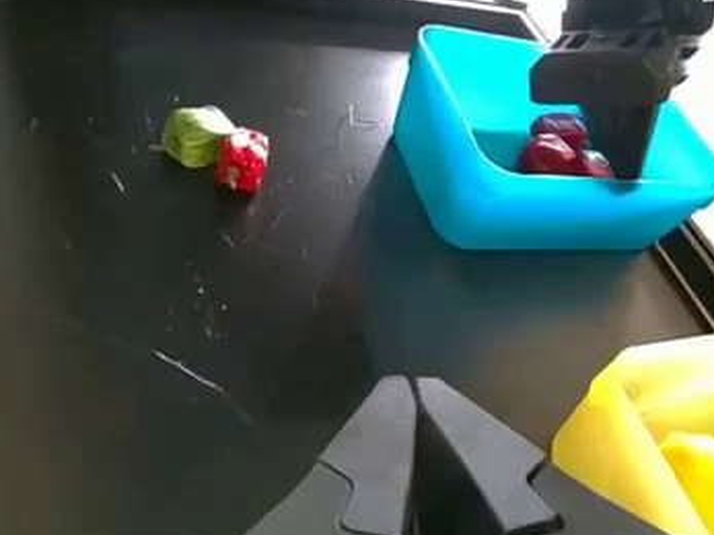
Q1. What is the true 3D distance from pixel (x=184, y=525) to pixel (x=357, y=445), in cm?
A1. roughly 19.3 cm

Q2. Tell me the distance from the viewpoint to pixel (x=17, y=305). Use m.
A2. roughly 0.278 m

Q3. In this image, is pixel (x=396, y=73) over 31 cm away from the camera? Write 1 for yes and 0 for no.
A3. 1

